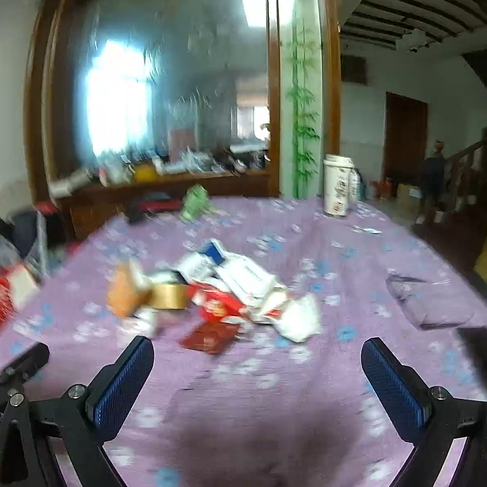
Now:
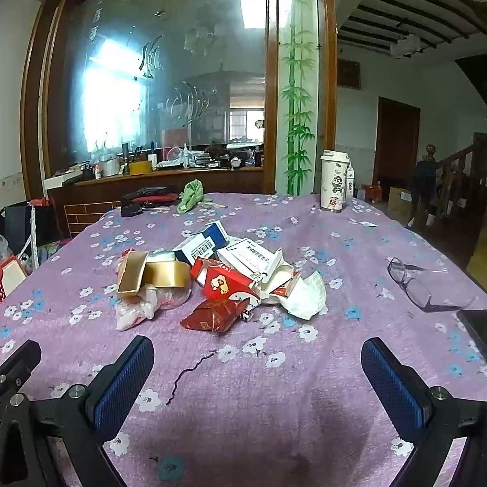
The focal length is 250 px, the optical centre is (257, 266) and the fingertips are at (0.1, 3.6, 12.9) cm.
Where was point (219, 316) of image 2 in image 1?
[213, 340]
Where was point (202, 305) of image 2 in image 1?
[197, 326]
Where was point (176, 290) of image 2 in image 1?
[173, 311]
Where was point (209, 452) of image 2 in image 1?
[199, 467]
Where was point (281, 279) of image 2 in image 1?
[274, 301]
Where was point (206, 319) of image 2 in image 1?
[200, 341]
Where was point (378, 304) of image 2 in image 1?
[372, 322]
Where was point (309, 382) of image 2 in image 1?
[296, 404]
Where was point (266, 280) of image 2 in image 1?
[259, 303]
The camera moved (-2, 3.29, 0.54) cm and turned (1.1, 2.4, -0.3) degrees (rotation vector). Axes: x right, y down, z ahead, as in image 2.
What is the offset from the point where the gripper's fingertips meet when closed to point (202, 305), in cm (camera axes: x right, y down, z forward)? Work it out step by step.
In image 1: (197, 326)
Lens distortion: too large to triangulate
Depth by eye ≈ 26.6 cm
Right of the camera ≈ -6.0 cm
Down from the camera ≈ 4.2 cm
From the fingertips = (right, down, depth) - fingertips = (-6.0, 4.2, 26.6) - (0.1, 3.6, 12.9) = (-6.1, 0.6, 13.7) cm
Between the fingers? no
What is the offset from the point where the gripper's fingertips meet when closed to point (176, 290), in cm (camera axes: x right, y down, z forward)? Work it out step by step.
In image 1: (173, 311)
Lens distortion: small
Without the rotation = (173, 311) rotated by (-1.1, -2.4, 0.3) degrees = (161, 316)
Shift in y = 316 - 290 = 26 px
Pixels from centre = 316 - 266 = 50 px
Depth = (focal length * move down - pixels from centre * move ahead) / shift = (250 * 3.29 - 50 * 0.54) / 26 = (822.5 - 27) / 26 = 795.5 / 26 = 30.6 cm
Right of the camera ≈ -10.4 cm
Down from the camera ≈ 3.1 cm
From the fingertips = (right, down, depth) - fingertips = (-10.4, 3.1, 30.6) - (0.1, 3.6, 12.9) = (-10.5, -0.5, 17.7) cm
Between the fingers? no
